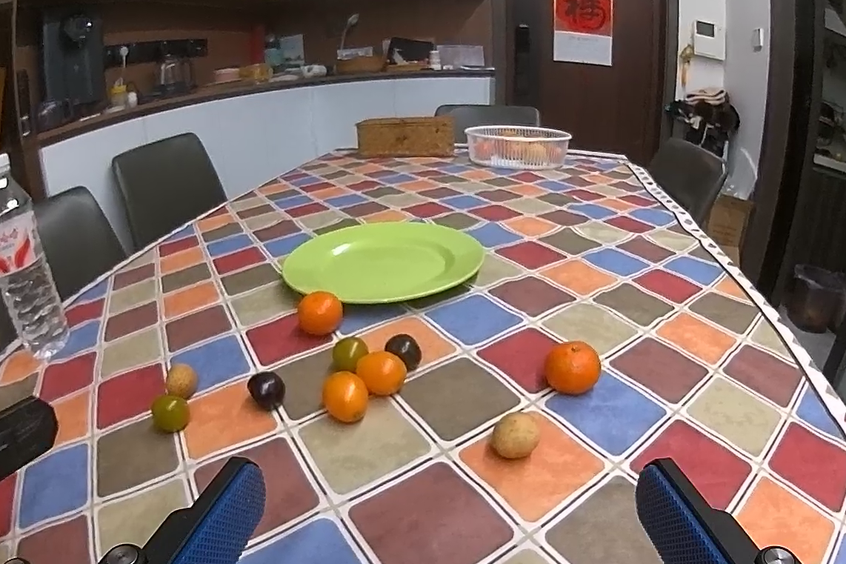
Query: Which is closest to the camera between the white basket and the green plate?
Result: The green plate
Query: How much jaw opening does the orange near x=573, y=364 require?
Result: 1.6 inches
